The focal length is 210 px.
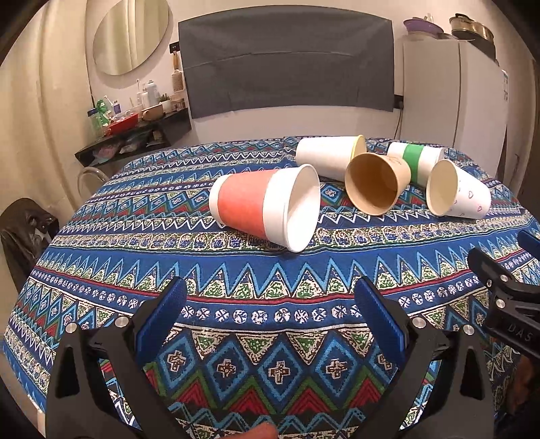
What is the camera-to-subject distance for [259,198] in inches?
6.33

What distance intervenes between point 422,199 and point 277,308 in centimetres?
25.5

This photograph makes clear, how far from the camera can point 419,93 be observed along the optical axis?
73.5 centimetres

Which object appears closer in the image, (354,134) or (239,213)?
(239,213)

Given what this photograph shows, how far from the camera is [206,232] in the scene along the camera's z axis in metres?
0.220

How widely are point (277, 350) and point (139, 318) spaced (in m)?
0.089

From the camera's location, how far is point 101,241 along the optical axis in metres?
0.214

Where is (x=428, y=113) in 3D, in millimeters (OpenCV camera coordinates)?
(811, -540, 714)

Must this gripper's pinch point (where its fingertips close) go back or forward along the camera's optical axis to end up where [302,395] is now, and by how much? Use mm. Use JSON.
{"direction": "back", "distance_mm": 41}

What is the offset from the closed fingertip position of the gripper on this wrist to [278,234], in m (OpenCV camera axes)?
(0.008, -0.024, 0.024)

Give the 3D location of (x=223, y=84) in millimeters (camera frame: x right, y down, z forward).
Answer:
(-232, -696, 885)

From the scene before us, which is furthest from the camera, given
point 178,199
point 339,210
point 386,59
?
point 386,59

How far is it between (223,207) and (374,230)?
15.6 cm

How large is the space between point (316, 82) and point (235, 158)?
2.685 feet

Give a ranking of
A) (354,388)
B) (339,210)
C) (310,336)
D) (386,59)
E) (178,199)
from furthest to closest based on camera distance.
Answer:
1. (386,59)
2. (178,199)
3. (339,210)
4. (310,336)
5. (354,388)

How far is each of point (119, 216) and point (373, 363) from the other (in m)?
0.350

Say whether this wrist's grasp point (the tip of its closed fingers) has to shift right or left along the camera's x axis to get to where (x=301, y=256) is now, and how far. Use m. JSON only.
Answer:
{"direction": "right", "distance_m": 0.029}

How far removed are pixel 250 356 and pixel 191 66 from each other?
1.200 m

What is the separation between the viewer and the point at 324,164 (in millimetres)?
263

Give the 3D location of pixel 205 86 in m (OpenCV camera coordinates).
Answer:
(-0.333, -0.697, 0.889)

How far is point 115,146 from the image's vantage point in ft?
2.641

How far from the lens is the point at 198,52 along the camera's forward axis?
0.768 m

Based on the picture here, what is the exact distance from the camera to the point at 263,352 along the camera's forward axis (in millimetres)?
117

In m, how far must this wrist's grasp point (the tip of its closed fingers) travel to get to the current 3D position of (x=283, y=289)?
0.033

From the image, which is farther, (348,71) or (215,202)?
(348,71)

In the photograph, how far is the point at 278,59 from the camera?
80.7 centimetres
